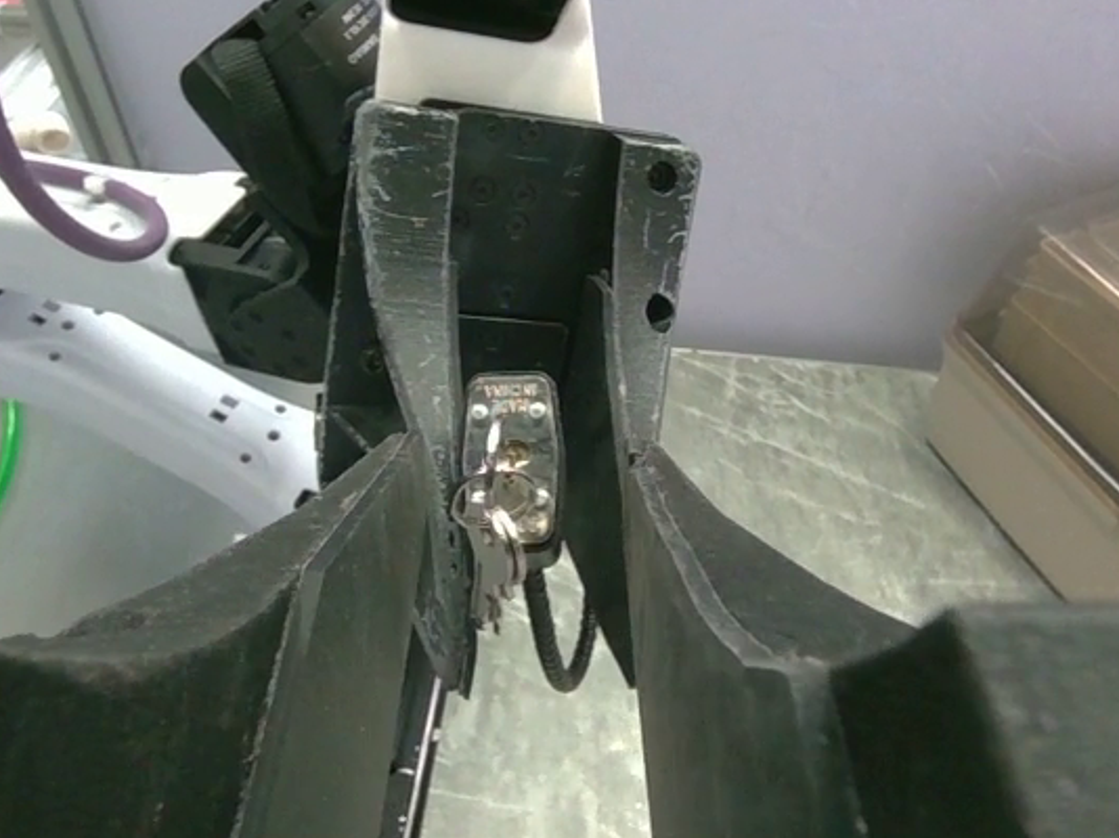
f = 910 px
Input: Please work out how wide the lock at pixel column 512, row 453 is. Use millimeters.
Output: 19 mm
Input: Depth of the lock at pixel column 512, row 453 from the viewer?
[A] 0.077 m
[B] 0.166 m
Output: [B]
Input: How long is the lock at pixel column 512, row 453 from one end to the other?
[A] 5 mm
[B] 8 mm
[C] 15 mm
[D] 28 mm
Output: [D]
